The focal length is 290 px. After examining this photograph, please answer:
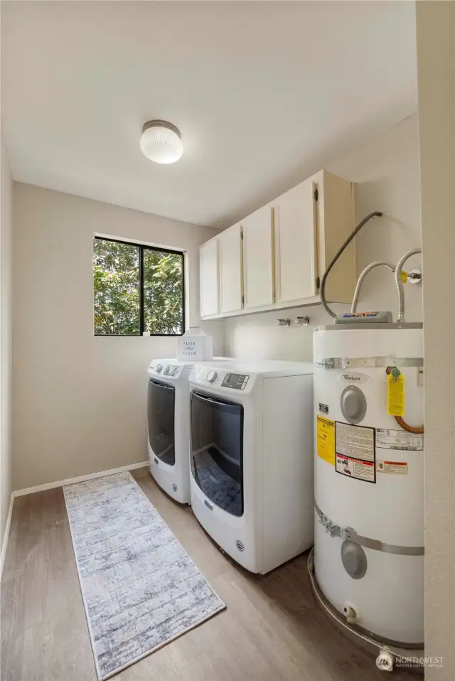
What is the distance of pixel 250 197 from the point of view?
8.73 ft

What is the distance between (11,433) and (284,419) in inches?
82.6

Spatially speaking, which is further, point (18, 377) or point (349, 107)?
point (18, 377)

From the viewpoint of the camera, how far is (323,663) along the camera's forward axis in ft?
3.57

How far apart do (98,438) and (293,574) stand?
6.38 feet

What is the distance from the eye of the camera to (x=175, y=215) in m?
3.01

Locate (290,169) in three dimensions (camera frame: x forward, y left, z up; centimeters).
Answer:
(220, -48, 130)

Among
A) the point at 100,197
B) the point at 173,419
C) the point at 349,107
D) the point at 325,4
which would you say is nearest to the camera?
the point at 325,4

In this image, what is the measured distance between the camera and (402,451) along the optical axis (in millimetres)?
1107

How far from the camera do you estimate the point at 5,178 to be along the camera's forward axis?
6.27 ft

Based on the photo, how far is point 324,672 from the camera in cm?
106

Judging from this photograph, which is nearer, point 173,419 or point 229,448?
point 229,448

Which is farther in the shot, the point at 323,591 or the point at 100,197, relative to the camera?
the point at 100,197

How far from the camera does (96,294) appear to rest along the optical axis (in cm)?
280

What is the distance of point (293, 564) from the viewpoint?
1.61m

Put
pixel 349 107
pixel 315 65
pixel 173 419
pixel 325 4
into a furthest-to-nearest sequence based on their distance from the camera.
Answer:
pixel 173 419 > pixel 349 107 > pixel 315 65 > pixel 325 4

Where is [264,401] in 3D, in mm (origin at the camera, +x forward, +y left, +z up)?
(1504, -193, -318)

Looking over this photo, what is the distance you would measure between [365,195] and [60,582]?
2871mm

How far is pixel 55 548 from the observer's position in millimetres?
1745

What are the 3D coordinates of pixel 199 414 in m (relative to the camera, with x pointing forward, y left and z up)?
(1.91, 0.18, -0.48)

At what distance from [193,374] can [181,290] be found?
155cm

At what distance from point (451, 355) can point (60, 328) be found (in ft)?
8.91

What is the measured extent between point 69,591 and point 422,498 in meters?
1.68
